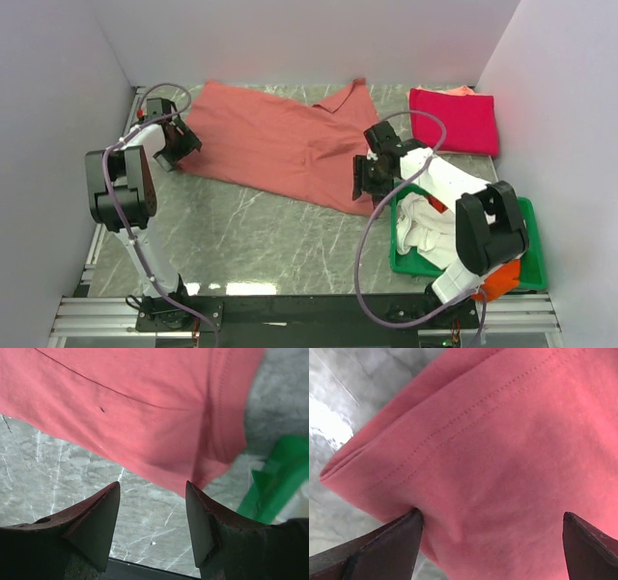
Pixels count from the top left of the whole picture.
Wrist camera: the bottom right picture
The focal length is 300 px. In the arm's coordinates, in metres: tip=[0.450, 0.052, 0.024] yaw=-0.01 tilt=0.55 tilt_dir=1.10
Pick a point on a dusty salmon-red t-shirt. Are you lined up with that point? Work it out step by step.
Dusty salmon-red t-shirt: at (565, 412)
Spot straight below the gripper: (486, 509)
Gap right in the image ≈ 0.040 m
Gap up in the image ≈ 0.048 m
Image right, in the arm's axes = (cos(yaw), sin(yaw)) = (cos(-0.01), sin(-0.01)) = (1.000, -0.010)
Image up, in the arm's axes = (-sin(yaw), cos(yaw)) = (0.010, 1.000)
Move = gap right × image right + gap up × image up = 0.040 × (1.000, -0.010) + 0.048 × (0.010, 1.000) = (0.040, 0.048) m
Target = tip + move = (0.450, 0.052) + (0.040, 0.048) = (0.490, 0.100) m
Distance to move = √(0.040² + 0.048²) = 0.062 m
Lined up (within 0.02 m)? 0.062 ≥ 0.02, so no
